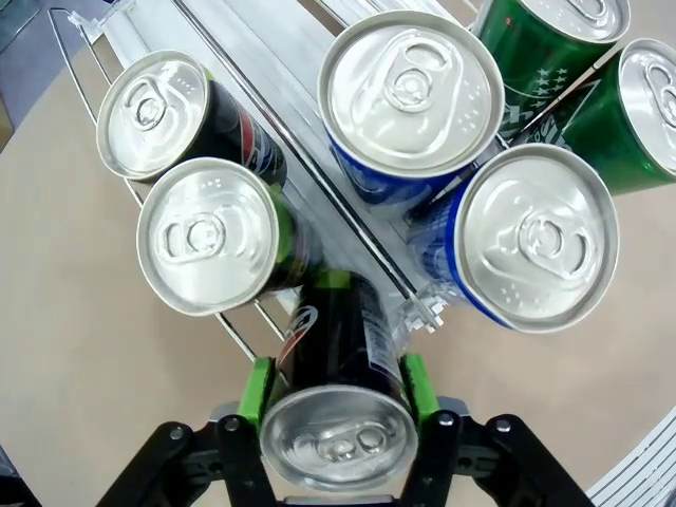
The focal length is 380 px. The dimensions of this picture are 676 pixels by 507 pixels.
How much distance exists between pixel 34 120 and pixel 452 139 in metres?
0.384

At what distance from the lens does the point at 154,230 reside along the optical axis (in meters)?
0.115

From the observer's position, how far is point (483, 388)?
0.236 m

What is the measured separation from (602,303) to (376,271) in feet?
0.548

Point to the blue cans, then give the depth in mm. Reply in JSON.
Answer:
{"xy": [532, 238], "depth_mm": 93}

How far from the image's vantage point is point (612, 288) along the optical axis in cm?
22.4

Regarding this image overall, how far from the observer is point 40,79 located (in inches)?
10.51

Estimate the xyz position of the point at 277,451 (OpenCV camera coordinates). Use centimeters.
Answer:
(-2.0, 6.1, 10.8)

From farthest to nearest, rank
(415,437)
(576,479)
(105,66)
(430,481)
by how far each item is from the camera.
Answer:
(105,66) > (576,479) > (415,437) > (430,481)

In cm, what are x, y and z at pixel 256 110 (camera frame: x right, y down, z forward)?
(-5.6, -9.8, 23.9)

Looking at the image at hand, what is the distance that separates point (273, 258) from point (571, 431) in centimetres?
26.4

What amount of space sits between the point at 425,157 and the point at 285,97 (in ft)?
0.563

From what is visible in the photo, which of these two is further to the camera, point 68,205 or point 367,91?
point 68,205

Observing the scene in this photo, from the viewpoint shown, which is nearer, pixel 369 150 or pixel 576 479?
pixel 369 150

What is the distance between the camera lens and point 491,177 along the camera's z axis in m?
0.094

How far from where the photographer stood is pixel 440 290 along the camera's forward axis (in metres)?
0.225

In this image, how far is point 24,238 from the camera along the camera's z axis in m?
0.271

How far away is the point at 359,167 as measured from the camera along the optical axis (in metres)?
0.101
